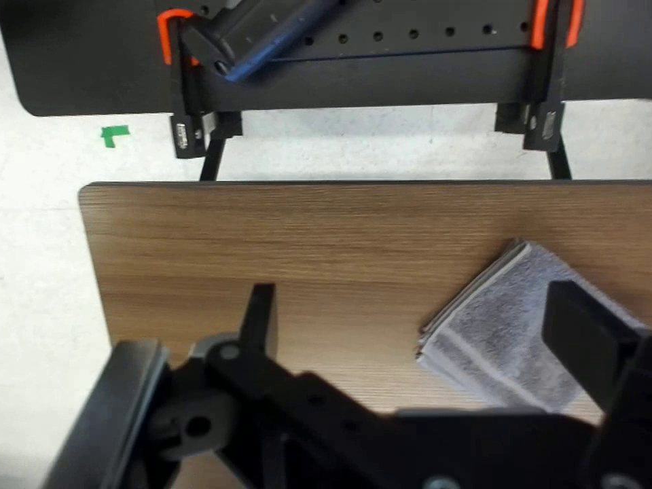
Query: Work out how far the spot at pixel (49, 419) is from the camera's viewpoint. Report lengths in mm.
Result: 2045 millimetres
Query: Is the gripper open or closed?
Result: The gripper is open, with its fingers spread wide apart.
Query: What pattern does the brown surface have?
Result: It has a wood grain of fine streaks running from side to side.
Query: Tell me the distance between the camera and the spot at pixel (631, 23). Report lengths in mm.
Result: 411 millimetres
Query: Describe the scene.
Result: A black gripper hovers over a brown wood-grain surface with a folded grey towel on the right. Beyond it is a black surface with a row of holes, some orange-red parts and a dark bar-shaped object on it. The pale floor shows around them, with a small piece of green tape on the left.
